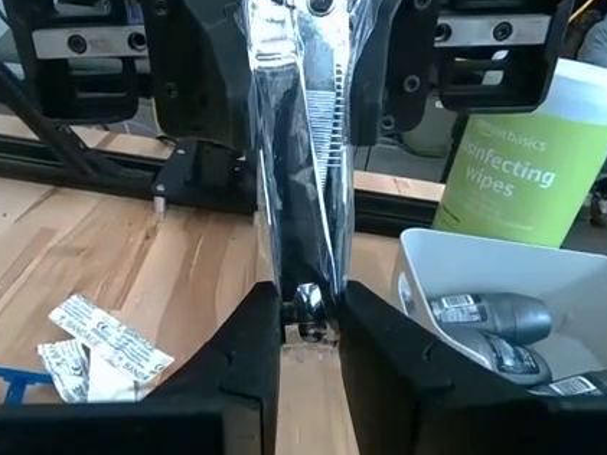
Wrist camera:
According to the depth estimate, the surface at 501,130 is 0.373 m from the camera.
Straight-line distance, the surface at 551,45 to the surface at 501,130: 0.226 m.
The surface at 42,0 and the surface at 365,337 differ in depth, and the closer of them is the surface at 365,337.
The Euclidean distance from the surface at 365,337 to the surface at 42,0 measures 0.146 m.
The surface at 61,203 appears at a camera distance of 0.457 m.
